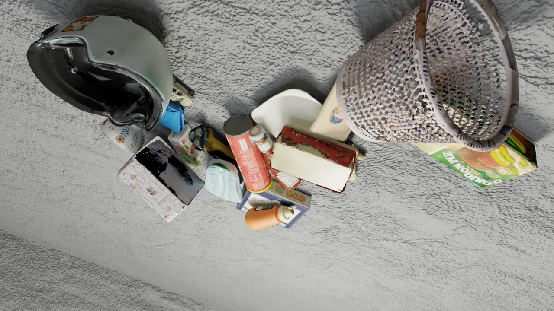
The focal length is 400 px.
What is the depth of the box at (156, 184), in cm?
103.3
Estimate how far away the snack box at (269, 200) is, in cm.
116.1
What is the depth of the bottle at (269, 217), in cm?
111.5
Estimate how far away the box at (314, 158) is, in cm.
81.6
